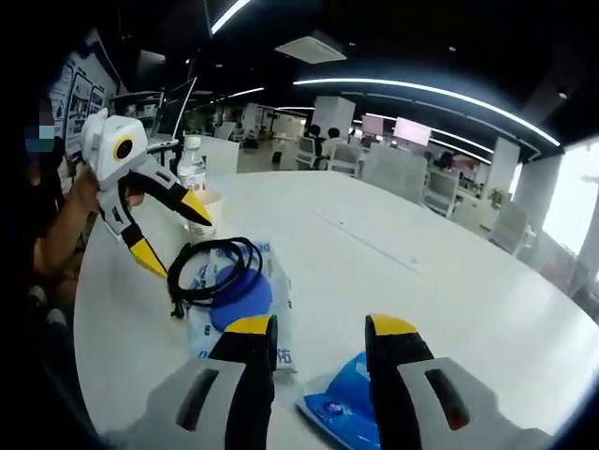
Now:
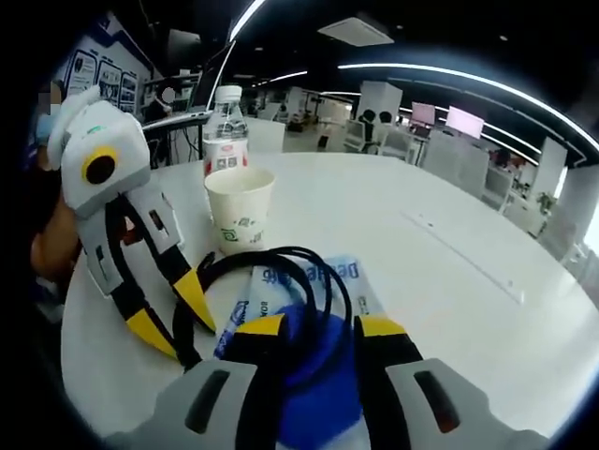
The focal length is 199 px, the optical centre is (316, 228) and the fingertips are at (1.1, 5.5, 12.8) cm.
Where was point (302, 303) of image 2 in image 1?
[235, 263]
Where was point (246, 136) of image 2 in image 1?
[202, 170]
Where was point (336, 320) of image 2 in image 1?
[252, 270]
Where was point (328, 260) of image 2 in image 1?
[254, 242]
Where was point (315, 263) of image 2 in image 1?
[246, 244]
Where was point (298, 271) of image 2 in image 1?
[236, 248]
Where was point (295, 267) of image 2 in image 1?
[235, 246]
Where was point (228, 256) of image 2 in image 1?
[197, 243]
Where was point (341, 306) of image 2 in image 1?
[255, 264]
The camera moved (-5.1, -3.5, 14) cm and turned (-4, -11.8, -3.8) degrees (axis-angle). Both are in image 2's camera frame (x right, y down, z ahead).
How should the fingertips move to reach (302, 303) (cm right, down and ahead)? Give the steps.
Match in image 1: (235, 263)
Lens distortion: small
Corrected for the turn = (235, 263) rotated by (4, 11.8, 3.8) degrees = (279, 243)
Shift in y = 243 - 303 = -60 px
Pixels from centre = 243 - 228 = 15 px
Depth = (focal length * move down - pixels from centre * move ahead) / shift = (199 * (-3.5) - 15 * 14) / (-60) = (-696.5 - 210) / (-60) = -906.5 / (-60) = 15.1 cm
Right of the camera: about -1.1 cm
Down from the camera: about 5.9 cm
Offset = (right, down, depth) - fingertips = (-1.1, 5.9, 15.1) - (1.1, 5.5, 12.8) = (-2.2, 0.4, 2.3) cm
Between the fingers? no
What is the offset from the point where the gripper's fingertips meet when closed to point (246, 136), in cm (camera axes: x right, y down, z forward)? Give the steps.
Match in image 1: (202, 170)
Lens distortion: too large to triangulate
Depth: about 20.8 cm
Right of the camera: about -8.3 cm
Down from the camera: about -11.0 cm
Offset = (right, down, depth) - fingertips = (-8.3, -11.0, 20.8) - (1.1, 5.5, 12.8) = (-9.4, -16.5, 8.0) cm
Between the fingers? no
